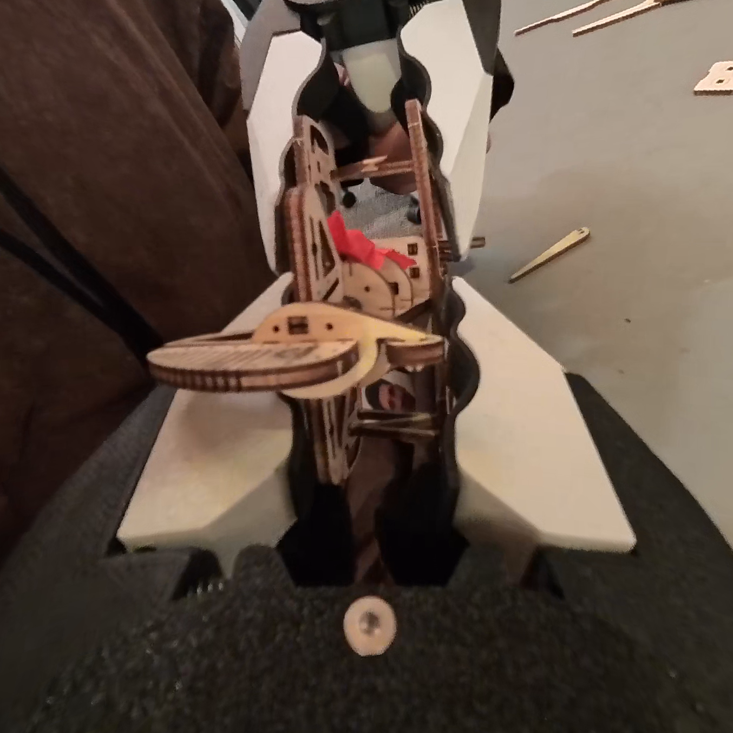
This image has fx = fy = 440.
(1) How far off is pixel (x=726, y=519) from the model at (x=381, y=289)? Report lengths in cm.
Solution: 15.0 centimetres
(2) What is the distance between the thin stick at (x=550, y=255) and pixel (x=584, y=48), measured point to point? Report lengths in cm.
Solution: 24.7 centimetres
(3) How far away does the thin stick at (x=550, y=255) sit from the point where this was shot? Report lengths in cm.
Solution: 24.9 centimetres
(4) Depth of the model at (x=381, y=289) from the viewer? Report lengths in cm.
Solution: 12.2 centimetres
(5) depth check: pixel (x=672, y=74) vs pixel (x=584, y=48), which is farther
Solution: pixel (x=584, y=48)
